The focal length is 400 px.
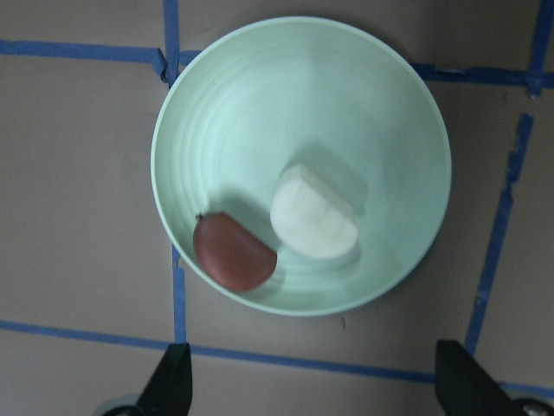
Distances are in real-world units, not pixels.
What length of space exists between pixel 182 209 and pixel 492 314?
250 mm

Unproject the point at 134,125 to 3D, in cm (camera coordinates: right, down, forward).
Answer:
(-10.5, -6.1, 29.2)

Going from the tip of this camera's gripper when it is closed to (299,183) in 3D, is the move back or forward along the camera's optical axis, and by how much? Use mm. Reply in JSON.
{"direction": "forward", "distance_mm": 92}

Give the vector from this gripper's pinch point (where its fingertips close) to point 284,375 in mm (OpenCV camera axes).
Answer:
(-8, 88, 193)

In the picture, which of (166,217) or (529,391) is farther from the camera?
(529,391)

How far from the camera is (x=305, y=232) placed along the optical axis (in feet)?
0.843

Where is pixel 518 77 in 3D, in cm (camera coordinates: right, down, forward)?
(15.2, -8.4, 25.5)

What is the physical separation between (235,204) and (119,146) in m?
0.096

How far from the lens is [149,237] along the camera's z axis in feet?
1.055

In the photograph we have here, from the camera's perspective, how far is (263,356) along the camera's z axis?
0.348 metres

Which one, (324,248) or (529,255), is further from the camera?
(529,255)

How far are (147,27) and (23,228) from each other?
7.66 inches

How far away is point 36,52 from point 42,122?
0.049 metres

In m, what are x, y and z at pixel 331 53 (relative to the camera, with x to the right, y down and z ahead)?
(0.032, -0.098, 0.251)

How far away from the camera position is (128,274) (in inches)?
13.19

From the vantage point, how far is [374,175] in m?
0.281

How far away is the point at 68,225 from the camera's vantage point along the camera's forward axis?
0.326m

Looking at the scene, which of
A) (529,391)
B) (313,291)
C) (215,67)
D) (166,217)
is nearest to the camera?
(215,67)

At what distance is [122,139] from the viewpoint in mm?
296

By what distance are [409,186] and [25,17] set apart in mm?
288

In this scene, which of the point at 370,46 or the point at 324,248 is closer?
the point at 370,46

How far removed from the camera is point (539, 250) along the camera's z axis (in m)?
0.290

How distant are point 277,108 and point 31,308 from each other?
0.283 metres

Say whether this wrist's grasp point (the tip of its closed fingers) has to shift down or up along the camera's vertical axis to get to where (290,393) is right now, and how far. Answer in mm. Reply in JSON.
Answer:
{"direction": "down", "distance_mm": 107}

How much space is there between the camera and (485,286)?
304mm

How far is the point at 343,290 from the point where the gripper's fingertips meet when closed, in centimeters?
14.3

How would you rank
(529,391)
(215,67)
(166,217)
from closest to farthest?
1. (215,67)
2. (166,217)
3. (529,391)
